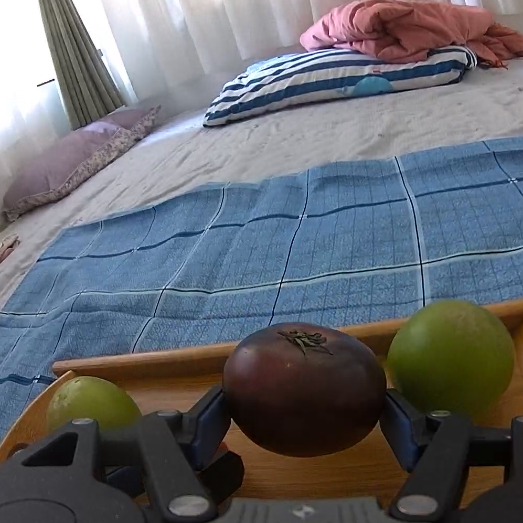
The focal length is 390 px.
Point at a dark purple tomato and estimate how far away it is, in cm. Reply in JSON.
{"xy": [305, 387], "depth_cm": 11.4}
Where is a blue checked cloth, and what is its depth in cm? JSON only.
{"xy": [310, 238], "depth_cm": 34.6}
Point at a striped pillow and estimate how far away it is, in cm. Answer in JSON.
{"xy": [341, 81], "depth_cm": 81.4}
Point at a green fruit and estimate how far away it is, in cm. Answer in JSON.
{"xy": [451, 361], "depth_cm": 15.4}
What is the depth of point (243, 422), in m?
0.120
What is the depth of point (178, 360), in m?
0.245
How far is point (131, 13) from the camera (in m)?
1.156
